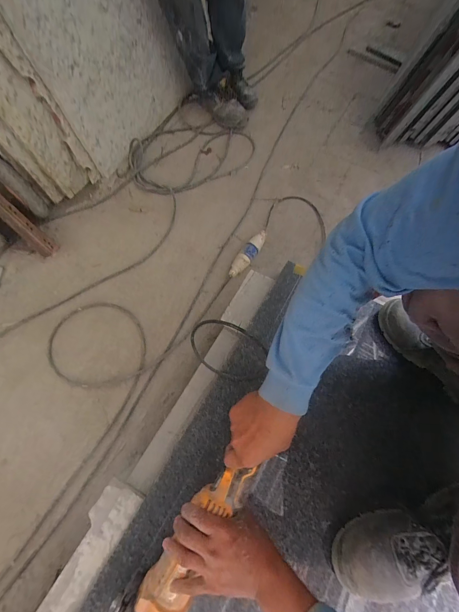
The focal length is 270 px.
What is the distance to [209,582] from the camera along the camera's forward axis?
320mm

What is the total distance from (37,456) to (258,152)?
1.303 metres

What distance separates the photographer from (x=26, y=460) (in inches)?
26.26

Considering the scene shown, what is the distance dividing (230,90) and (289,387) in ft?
4.267

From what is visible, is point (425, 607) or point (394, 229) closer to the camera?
point (394, 229)

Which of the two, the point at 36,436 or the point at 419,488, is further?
the point at 36,436

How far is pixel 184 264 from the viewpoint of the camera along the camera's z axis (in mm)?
915

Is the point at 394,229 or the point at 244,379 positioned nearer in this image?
the point at 394,229

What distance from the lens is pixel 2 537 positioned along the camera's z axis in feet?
2.016

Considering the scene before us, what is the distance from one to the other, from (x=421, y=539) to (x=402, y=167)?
1377 mm

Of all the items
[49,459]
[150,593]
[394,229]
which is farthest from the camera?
[49,459]

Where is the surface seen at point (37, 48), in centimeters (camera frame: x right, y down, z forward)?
(-49.5, -67.0, 78.5)

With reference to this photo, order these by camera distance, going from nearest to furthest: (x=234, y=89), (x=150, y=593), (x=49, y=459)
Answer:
(x=150, y=593), (x=49, y=459), (x=234, y=89)

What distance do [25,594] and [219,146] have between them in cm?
145.4

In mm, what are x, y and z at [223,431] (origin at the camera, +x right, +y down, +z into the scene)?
(-9, 252, 529)

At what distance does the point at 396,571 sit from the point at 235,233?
35.90 inches

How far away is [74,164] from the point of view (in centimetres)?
102.3

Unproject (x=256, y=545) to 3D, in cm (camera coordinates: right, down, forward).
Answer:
(3.6, 31.0, 33.1)

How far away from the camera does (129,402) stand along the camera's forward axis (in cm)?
73.4

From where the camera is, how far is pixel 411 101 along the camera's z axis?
3.520 feet

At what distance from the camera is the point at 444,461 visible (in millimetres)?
504

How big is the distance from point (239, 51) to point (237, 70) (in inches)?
4.12

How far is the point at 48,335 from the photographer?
2.695 ft
